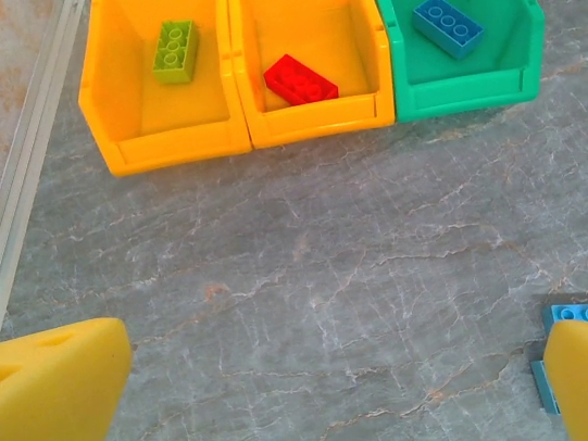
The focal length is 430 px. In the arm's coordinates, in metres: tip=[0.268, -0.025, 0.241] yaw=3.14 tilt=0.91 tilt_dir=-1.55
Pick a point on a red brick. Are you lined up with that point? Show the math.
Red brick: at (300, 80)
Where the gripper would land if lowered straight down: (351, 374)
Offset right in the picture: about -0.040 m
Offset up in the picture: about 0.243 m
Picture right, in the arm's axes = (cos(yaw), sin(yaw)) = (cos(3.14), sin(3.14)) = (-1.000, 0.002)
Picture up, in the arm's axes = (-sin(yaw), cos(yaw)) = (-0.002, -1.000)
Move = offset right * picture right + offset up * picture up = -0.040 * (-1.000, 0.002) + 0.243 * (-0.002, -1.000) = (0.040, -0.243) m
Goal = tip + move = (0.268, -0.025) + (0.040, -0.243) = (0.308, -0.268) m
Distance to move = sqrt(0.040^2 + (-0.243)^2) = 0.246 m
Lined up (within 0.02 m)? 0.246 >= 0.02, so no
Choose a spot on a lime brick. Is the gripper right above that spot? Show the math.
Lime brick: at (176, 51)
Where the gripper would land if lowered straight down: (351, 374)
Offset right in the picture: about -0.160 m
Offset up in the picture: about 0.283 m
Picture right, in the arm's axes = (cos(yaw), sin(yaw)) = (cos(3.14), sin(3.14)) = (-1.000, 0.002)
Picture up, in the arm's axes = (-sin(yaw), cos(yaw)) = (-0.002, -1.000)
Move = offset right * picture right + offset up * picture up = -0.160 * (-1.000, 0.002) + 0.283 * (-0.002, -1.000) = (0.159, -0.283) m
Goal = tip + move = (0.268, -0.025) + (0.159, -0.283) = (0.427, -0.308) m
Distance to move = sqrt(0.159^2 + (-0.283)^2) = 0.325 m
Lined up (within 0.02 m)? 0.325 >= 0.02, so no
